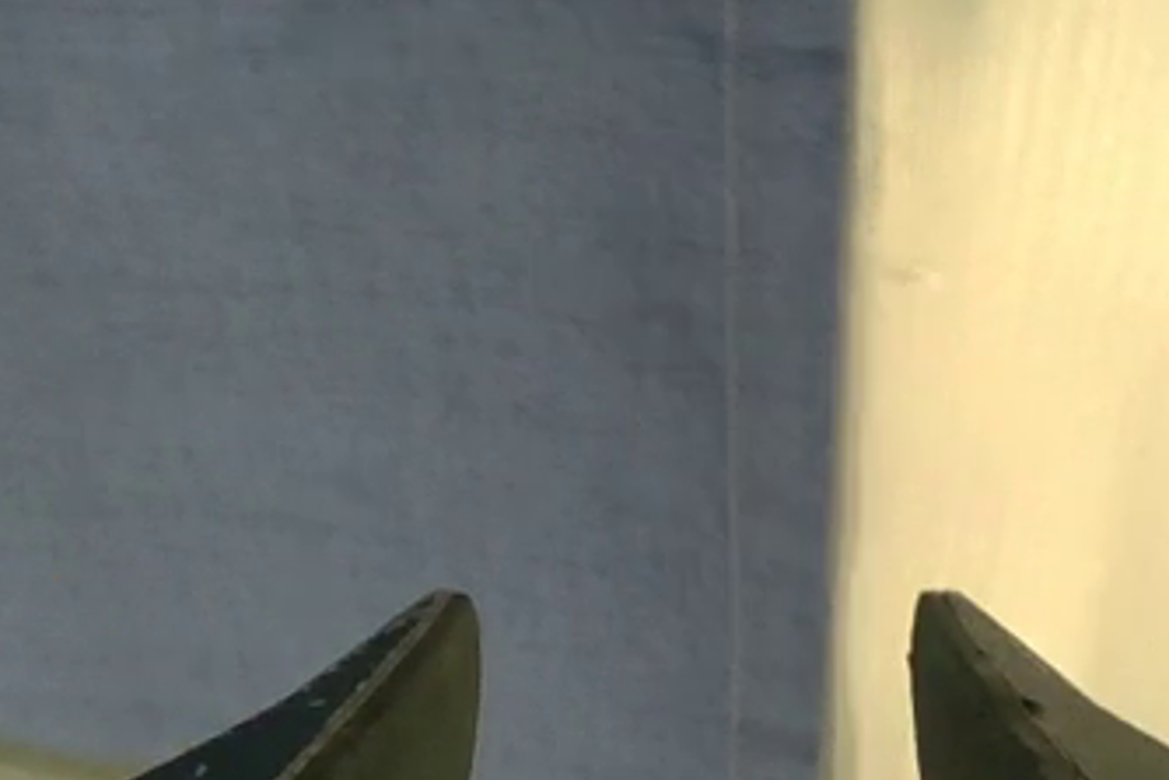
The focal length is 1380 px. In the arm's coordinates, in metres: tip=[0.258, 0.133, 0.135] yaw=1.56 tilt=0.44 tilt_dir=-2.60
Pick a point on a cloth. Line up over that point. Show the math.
Cloth: at (229, 36)
Spot straight below the gripper: (858, 227)
Offset right in the picture ≈ -0.121 m
Offset up in the picture ≈ 0.028 m
Picture right, in the arm's axes = (cos(yaw), sin(yaw)) = (cos(1.56), sin(1.56)) = (0.011, 1.000)
Picture up, in the arm's axes = (-sin(yaw), cos(yaw)) = (-1.000, 0.011)
Move = offset right × picture right + offset up × picture up = -0.121 × (0.011, 1.000) + 0.028 × (-1.000, 0.011) = (-0.029, -0.121) m
Goal = tip + move = (0.258, 0.133) + (-0.029, -0.121) = (0.229, 0.012) m
Distance to move = √((-0.029)² + (-0.121)²) = 0.124 m
Already lined up (within 0.02 m)? 0.124 ≥ 0.02, so no
